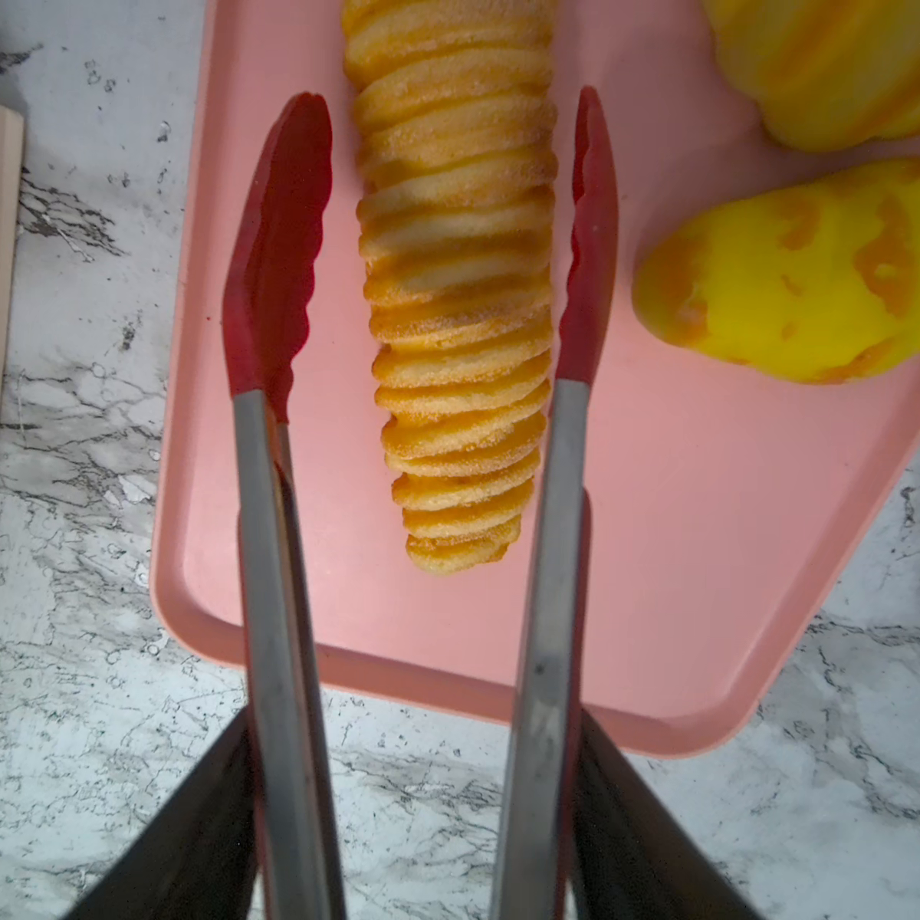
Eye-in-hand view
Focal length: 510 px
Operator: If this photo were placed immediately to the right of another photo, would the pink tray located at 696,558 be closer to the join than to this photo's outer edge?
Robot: No
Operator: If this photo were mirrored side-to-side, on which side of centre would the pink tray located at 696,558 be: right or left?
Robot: Left
